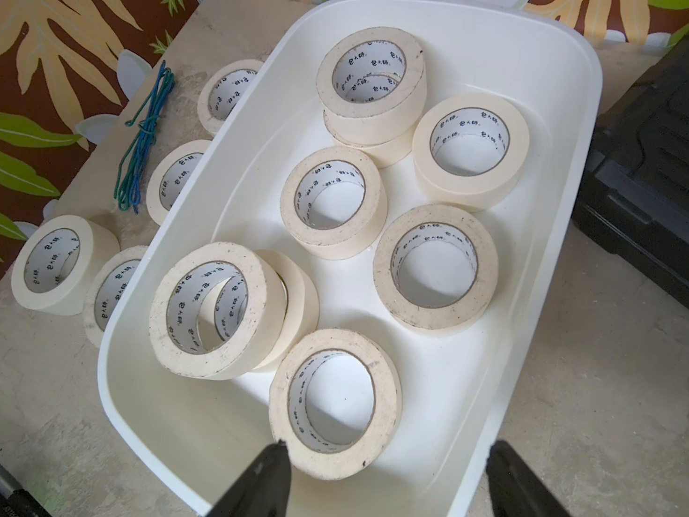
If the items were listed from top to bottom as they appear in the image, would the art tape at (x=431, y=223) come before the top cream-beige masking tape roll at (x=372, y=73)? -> no
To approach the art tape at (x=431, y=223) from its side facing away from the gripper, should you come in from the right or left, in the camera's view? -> right
